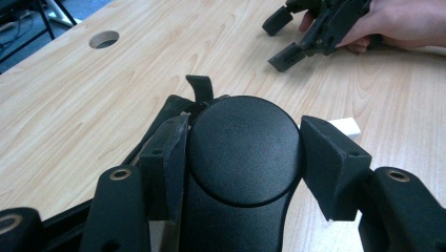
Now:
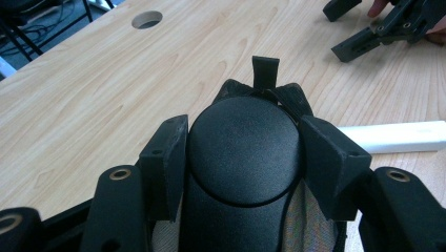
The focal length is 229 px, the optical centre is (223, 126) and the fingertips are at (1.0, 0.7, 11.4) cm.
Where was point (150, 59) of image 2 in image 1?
[108, 77]
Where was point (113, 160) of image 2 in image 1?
[73, 174]
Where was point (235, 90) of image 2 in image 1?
[175, 105]
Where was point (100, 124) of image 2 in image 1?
[59, 142]
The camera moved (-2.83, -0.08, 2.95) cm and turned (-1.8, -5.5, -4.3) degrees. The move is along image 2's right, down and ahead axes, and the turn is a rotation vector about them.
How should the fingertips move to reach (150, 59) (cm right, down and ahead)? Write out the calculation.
Match in image 1: (108, 77)
Lens distortion: small, but the parallax is too slight for a reliable depth
Estimated depth: about 30.1 cm
Right of the camera = (x - centre x) * depth / focal length = (150 - 223) * 30.1 / 229 = -9.6 cm
Down from the camera = (y - centre y) * depth / focal length = (59 - 126) * 30.1 / 229 = -8.8 cm
From the fingertips = (right, down, depth) - fingertips = (-9.6, -8.8, 30.1) - (1.0, 0.7, 11.4) = (-10.6, -9.5, 18.7) cm
If I closed now, would that point be between the fingertips? no
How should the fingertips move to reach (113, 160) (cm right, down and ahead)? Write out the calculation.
Match in image 1: (73, 174)
Lens distortion: small, but the parallax is too slight for a reliable depth
Estimated depth: about 22.0 cm
Right of the camera = (x - centre x) * depth / focal length = (113 - 223) * 22.0 / 229 = -10.6 cm
Down from the camera = (y - centre y) * depth / focal length = (160 - 126) * 22.0 / 229 = 3.3 cm
From the fingertips = (right, down, depth) - fingertips = (-10.6, 3.3, 22.0) - (1.0, 0.7, 11.4) = (-11.6, 2.6, 10.6) cm
If I closed now, would that point be between the fingertips? no
